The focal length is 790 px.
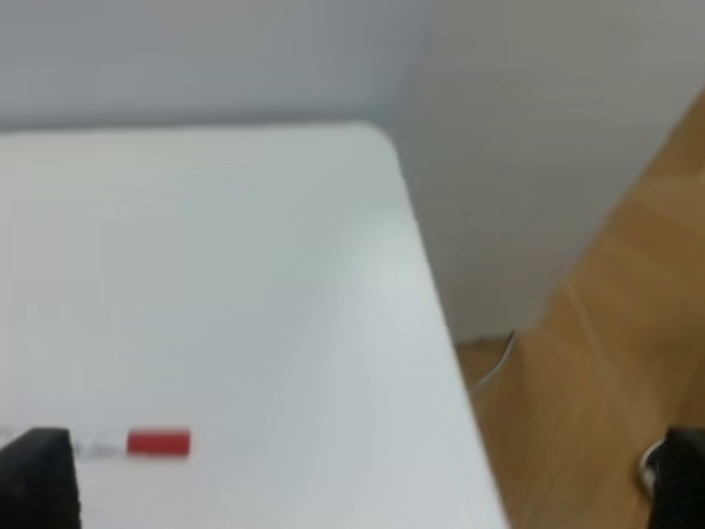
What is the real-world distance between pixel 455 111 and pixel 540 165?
0.609ft

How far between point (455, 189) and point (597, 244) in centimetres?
81.2

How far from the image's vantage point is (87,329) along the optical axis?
0.55 meters

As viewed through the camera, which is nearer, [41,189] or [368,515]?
[368,515]

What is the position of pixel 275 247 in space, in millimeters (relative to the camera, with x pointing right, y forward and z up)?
(-60, 618, 13)

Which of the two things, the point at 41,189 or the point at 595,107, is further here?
the point at 595,107

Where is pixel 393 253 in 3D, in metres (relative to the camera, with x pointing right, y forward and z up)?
(0.033, 0.634, 0.009)

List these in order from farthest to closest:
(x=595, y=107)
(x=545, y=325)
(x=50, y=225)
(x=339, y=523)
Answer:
(x=545, y=325) > (x=595, y=107) > (x=50, y=225) > (x=339, y=523)

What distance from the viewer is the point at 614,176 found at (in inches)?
40.64

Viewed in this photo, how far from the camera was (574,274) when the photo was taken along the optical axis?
1624 millimetres

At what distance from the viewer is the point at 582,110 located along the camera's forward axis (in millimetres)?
889

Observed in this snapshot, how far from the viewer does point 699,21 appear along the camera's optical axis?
0.81 meters

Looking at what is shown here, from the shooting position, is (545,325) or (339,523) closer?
(339,523)

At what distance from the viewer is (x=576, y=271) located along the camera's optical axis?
1627mm

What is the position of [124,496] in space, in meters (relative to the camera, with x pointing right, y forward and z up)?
(-0.139, 0.486, -0.142)

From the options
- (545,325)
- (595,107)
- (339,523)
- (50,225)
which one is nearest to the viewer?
(339,523)

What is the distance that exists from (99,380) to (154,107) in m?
0.24

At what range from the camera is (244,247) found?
0.61 meters

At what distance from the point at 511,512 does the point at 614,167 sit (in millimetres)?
609

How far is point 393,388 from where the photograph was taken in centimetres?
56.2

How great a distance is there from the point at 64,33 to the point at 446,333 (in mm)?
356

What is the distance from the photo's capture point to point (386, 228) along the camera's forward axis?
648 millimetres

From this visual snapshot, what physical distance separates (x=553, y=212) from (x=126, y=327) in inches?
26.86
